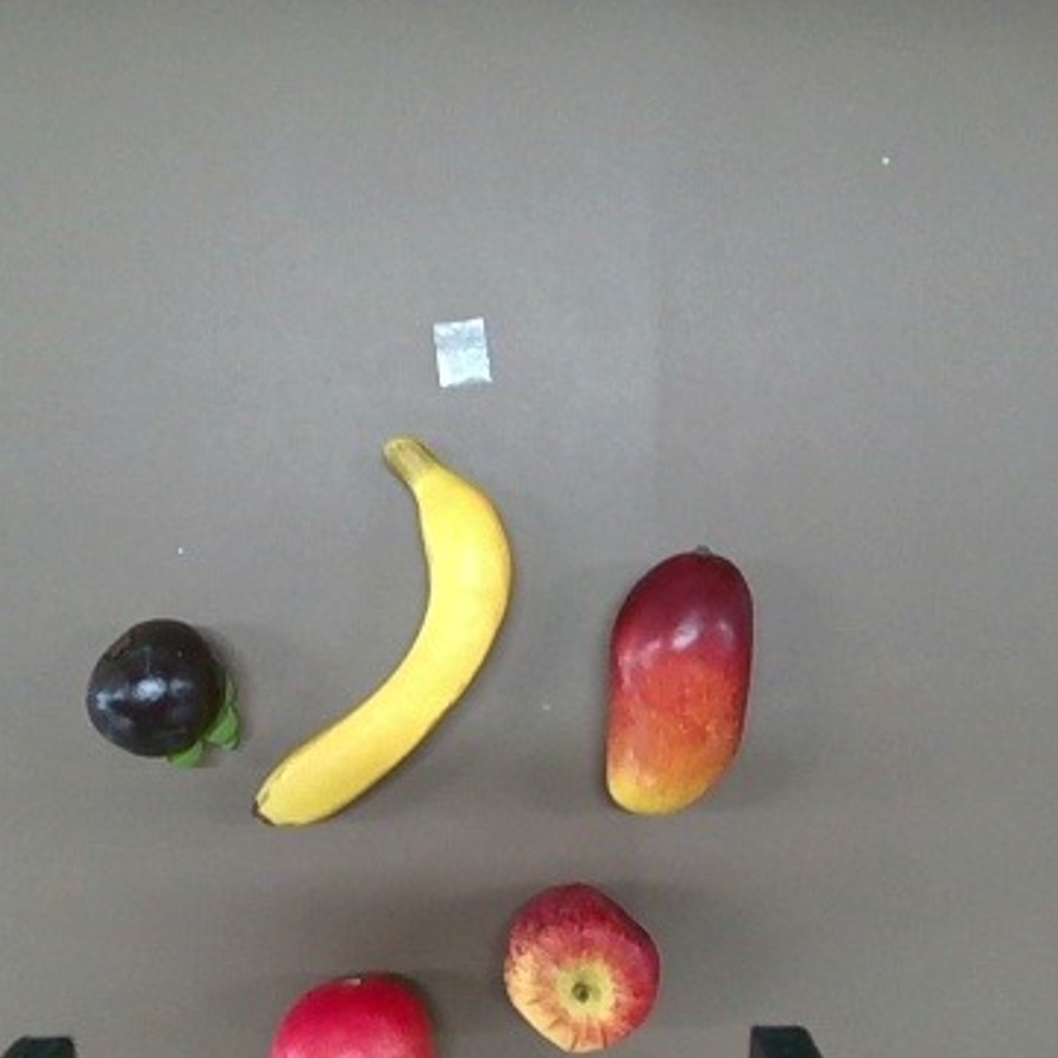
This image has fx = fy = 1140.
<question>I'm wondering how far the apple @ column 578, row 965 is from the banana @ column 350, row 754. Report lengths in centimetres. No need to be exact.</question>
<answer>14 cm</answer>
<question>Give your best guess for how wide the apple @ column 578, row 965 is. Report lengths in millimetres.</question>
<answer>72 mm</answer>
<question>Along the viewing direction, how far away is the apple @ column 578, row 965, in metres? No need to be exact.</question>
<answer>0.50 m</answer>
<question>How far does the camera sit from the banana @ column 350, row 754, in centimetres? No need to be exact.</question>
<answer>52 cm</answer>
